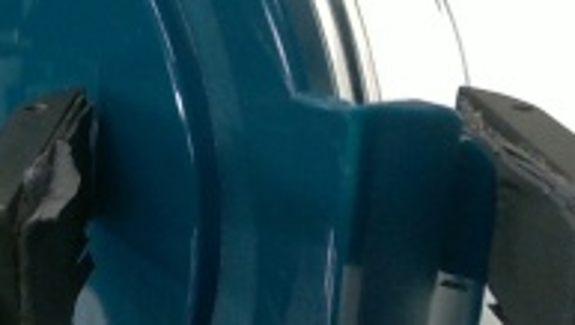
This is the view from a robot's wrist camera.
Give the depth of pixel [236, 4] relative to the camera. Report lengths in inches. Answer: ~2.8 in
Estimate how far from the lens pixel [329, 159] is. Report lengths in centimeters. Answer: ~6.5 cm
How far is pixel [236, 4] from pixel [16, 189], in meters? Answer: ~0.032 m
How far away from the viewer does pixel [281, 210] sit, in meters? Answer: ~0.072 m
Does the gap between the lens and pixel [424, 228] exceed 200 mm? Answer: No
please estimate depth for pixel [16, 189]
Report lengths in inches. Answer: ~2.6 in
